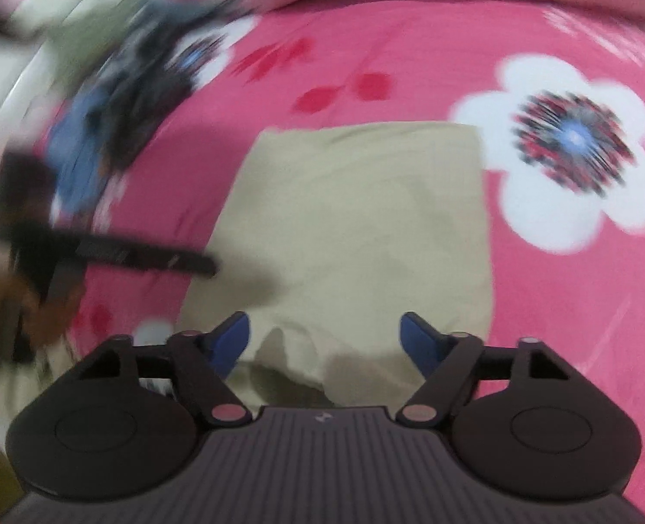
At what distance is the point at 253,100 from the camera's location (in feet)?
1.153

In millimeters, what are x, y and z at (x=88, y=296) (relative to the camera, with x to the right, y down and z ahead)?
(-342, 51, 377)

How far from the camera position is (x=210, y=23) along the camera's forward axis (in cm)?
45.4

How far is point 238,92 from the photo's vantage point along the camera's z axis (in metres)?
0.366

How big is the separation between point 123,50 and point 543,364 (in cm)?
69.1

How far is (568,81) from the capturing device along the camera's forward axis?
23.1 centimetres

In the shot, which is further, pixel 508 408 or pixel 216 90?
pixel 216 90

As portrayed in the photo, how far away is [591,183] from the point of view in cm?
21.0

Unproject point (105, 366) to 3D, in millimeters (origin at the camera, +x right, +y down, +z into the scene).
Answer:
(-64, 31, 76)

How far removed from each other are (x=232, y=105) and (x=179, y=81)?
135mm

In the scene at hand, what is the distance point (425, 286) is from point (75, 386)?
0.721 feet

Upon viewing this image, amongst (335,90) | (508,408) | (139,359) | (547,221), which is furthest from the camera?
(335,90)

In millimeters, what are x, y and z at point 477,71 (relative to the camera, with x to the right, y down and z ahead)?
(165, -202, 269)

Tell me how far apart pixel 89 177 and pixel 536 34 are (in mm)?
679

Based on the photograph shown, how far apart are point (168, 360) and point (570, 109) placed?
1.241ft

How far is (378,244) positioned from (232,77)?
0.321m

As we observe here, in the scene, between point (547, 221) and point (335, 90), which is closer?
point (547, 221)

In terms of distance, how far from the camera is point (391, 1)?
327 mm

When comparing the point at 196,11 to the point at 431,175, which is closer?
the point at 431,175

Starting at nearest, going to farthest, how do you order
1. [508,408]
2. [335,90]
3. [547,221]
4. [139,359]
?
[508,408]
[139,359]
[547,221]
[335,90]

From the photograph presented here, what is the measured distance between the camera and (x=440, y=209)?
0.244 m

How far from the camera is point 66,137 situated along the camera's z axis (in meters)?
0.422

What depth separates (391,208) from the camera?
0.842 ft
